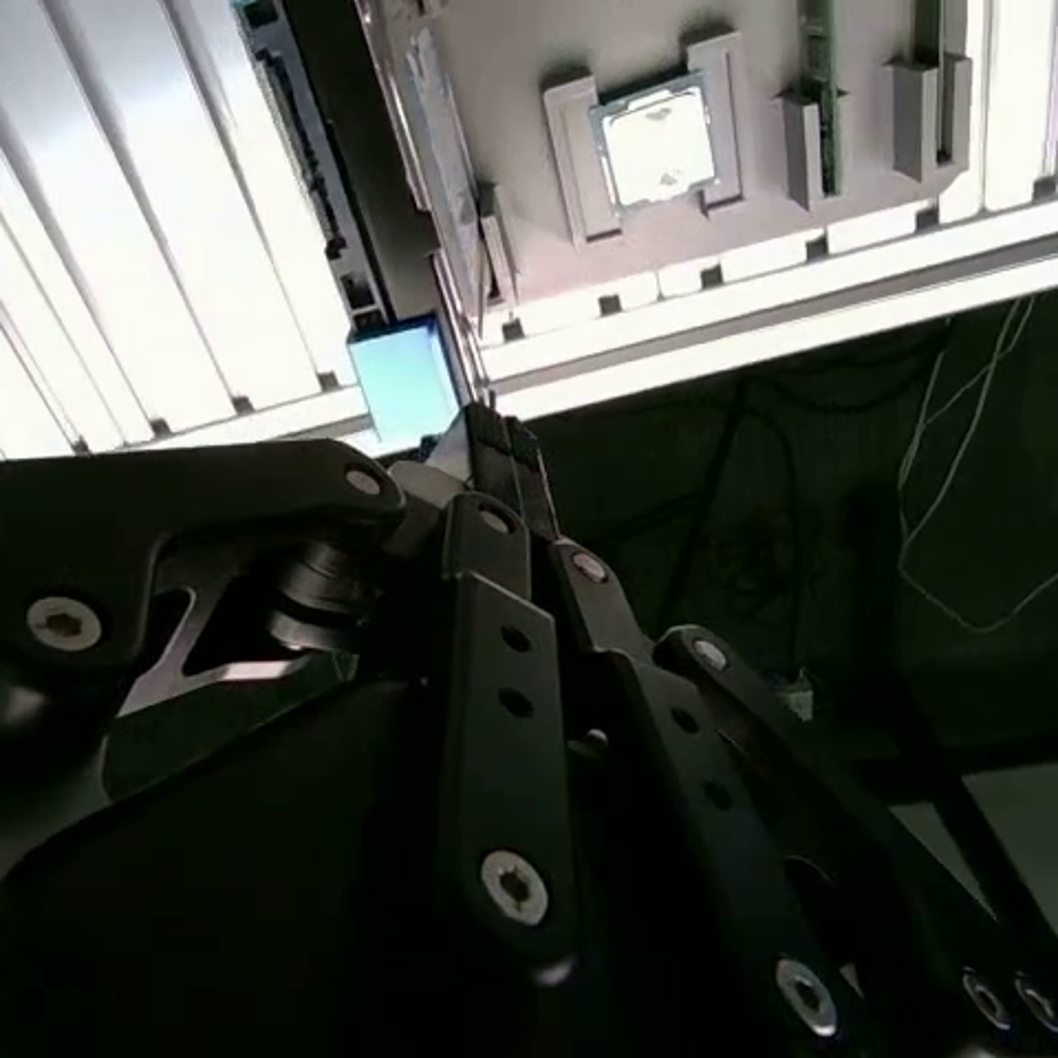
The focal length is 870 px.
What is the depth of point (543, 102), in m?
0.299
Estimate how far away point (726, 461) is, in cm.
132.2
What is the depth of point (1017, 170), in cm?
31.2
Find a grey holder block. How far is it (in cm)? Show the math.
Location: (591, 210)
Edge pixels: (568, 83), (596, 239)
Size in the image = √((596 - 568)² + (239 - 83)²) = 158 px
Real size ≈ 5.3 cm
Distance from the camera = focal length · real size / size in the image = 870 · 5.3 / 158 = 29.2 cm
